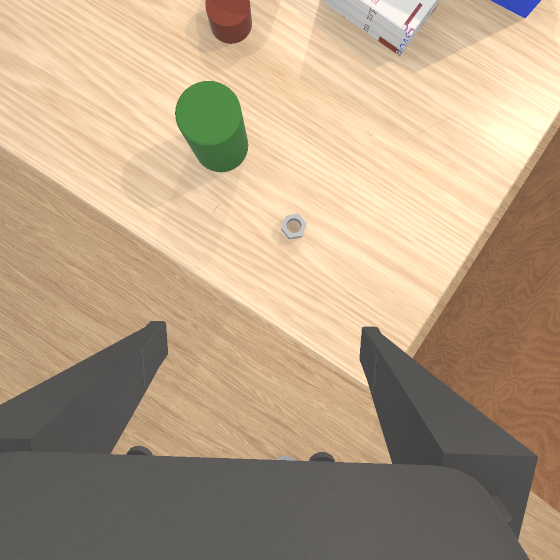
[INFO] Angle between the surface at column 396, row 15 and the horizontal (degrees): 1
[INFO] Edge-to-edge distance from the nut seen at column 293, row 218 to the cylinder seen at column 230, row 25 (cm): 16.4
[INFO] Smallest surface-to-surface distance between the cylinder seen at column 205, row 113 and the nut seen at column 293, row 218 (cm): 6.2
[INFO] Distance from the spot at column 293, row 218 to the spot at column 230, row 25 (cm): 17.0
